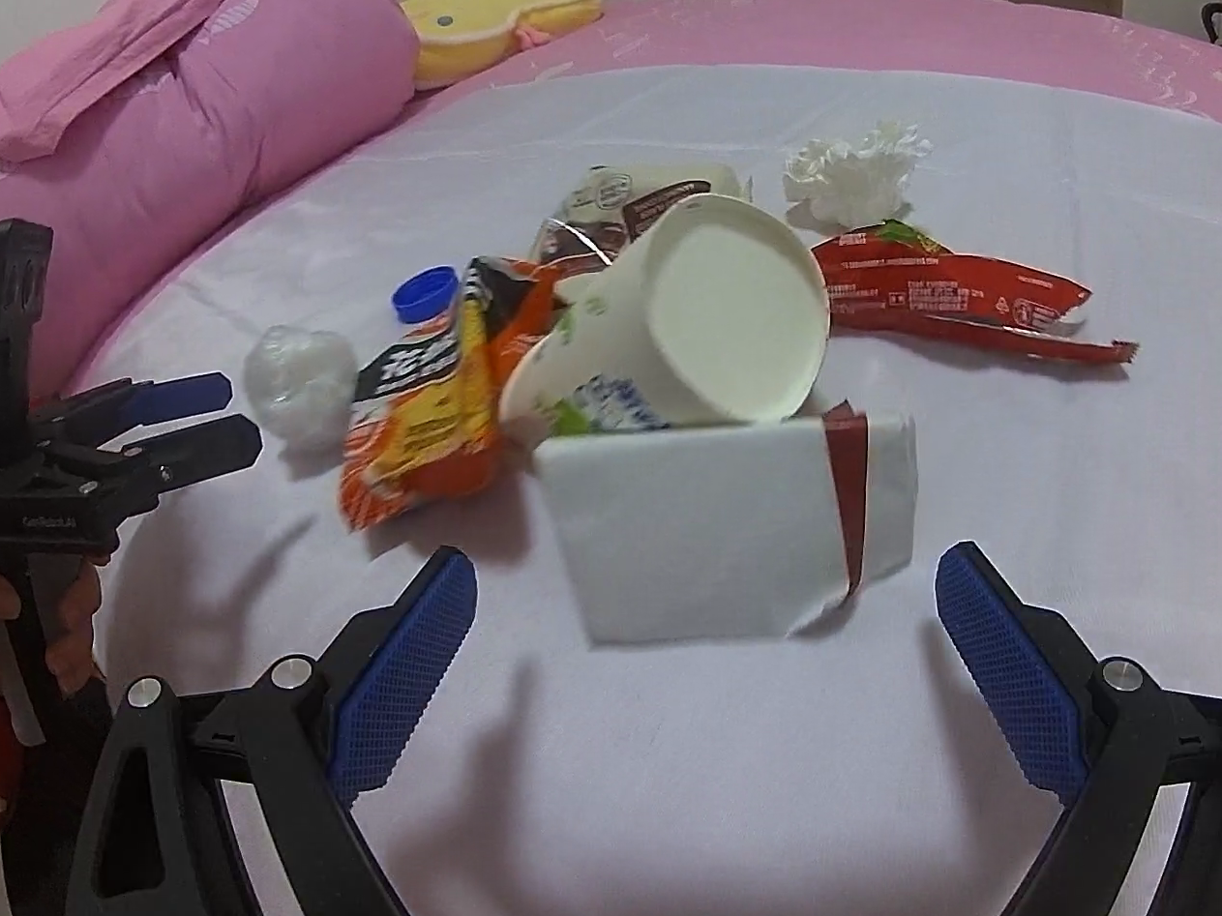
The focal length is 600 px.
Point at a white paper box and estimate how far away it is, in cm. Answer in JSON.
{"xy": [725, 521], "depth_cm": 13.2}
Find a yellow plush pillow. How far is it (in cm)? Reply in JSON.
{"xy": [492, 19], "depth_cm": 89.7}
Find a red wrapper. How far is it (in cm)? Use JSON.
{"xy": [958, 289], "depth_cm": 19.0}
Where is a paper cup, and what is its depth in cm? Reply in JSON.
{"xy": [696, 331], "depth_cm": 13.3}
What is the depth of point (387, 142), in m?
0.675
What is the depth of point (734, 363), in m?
0.135
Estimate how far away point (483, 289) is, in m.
0.205
